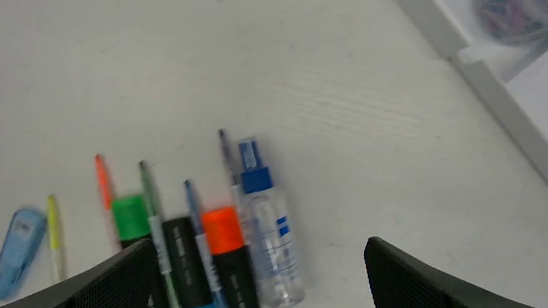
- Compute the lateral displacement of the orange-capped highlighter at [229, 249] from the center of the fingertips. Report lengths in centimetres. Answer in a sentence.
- The sideways correction needed to align the end effector with the orange-capped highlighter at [229, 249] is 2.6 centimetres left.
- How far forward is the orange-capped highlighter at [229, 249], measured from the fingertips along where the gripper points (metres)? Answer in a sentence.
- To be level with the orange-capped highlighter at [229, 249], the gripper must still advance 0.075 metres.
